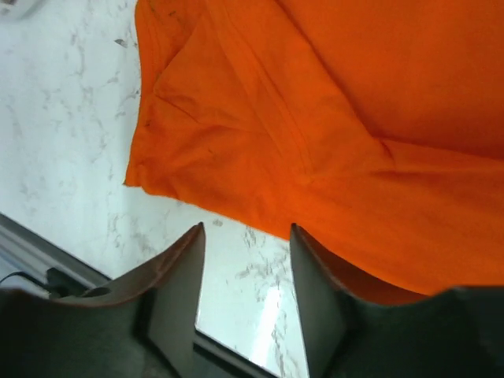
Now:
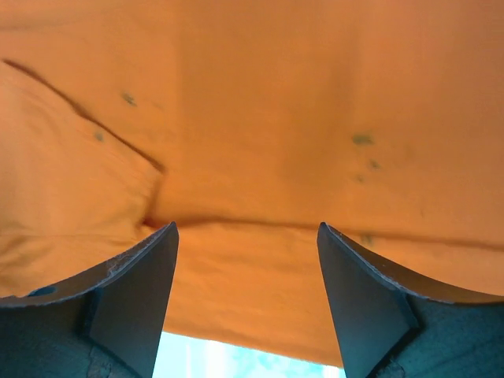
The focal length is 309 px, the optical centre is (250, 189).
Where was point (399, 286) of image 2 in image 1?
on the gripper
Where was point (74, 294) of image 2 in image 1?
on the gripper
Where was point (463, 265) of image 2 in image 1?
out of view
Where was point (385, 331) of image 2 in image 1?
on the gripper
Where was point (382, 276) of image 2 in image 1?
on the gripper
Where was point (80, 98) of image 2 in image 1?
out of view
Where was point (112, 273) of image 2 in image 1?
on the gripper
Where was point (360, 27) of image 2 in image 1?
out of view
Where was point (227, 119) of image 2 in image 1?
out of view
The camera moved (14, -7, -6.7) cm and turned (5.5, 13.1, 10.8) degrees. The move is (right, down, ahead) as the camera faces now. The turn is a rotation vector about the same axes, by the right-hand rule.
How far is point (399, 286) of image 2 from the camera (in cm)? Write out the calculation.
In image 1: it moves with the camera, so can't triangulate
Depth by eye: about 7.6 cm
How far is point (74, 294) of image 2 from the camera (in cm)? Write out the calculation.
In image 1: it moves with the camera, so can't triangulate
Depth by eye: about 6.9 cm
